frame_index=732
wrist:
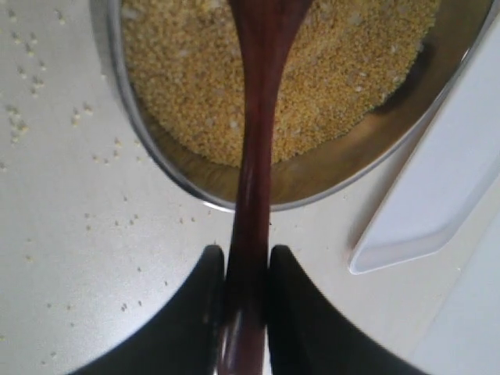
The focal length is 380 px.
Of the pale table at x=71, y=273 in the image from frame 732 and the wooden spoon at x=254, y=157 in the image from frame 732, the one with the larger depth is the pale table.
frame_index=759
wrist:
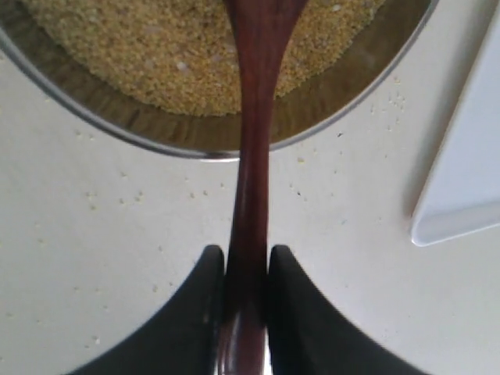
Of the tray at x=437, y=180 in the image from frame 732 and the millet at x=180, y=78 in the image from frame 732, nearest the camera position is the millet.
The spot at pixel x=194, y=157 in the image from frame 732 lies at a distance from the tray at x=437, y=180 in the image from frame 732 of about 299 mm.
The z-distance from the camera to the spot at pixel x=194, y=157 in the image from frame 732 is 125 mm.
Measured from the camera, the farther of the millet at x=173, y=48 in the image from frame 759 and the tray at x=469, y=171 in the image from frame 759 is the tray.
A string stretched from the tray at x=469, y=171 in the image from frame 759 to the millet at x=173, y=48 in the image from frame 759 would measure 280 mm.
